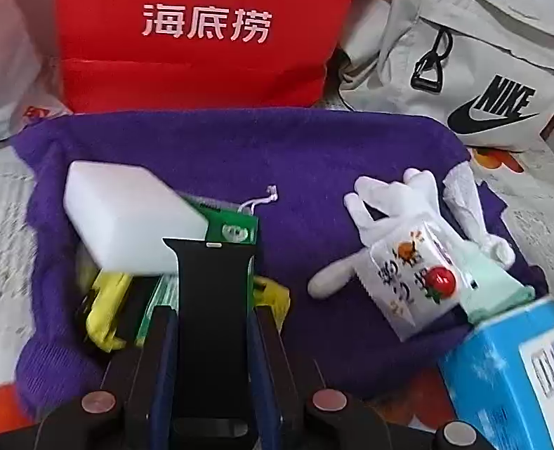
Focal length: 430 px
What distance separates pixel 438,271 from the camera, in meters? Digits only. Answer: 0.260
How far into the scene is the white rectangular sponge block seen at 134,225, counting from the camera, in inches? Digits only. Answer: 7.6
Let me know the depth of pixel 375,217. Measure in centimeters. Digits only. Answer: 30.7
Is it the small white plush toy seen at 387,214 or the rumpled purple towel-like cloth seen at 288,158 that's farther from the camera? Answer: rumpled purple towel-like cloth
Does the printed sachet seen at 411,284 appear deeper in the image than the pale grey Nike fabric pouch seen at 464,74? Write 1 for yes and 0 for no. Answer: 0
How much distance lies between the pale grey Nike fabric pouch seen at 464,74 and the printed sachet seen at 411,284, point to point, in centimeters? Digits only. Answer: 23.4
